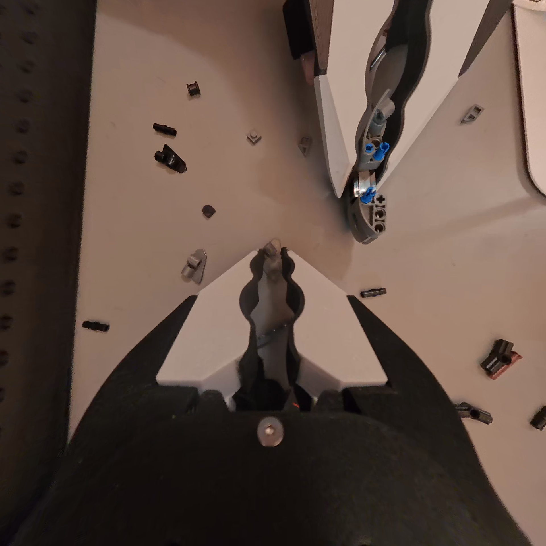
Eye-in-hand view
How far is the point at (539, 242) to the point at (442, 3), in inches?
6.5
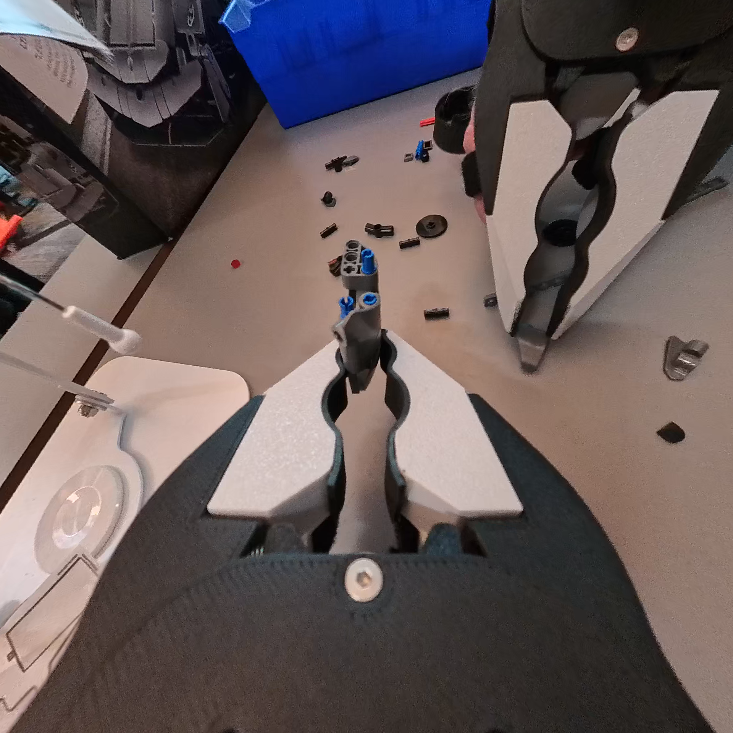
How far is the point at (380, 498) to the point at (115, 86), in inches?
16.0
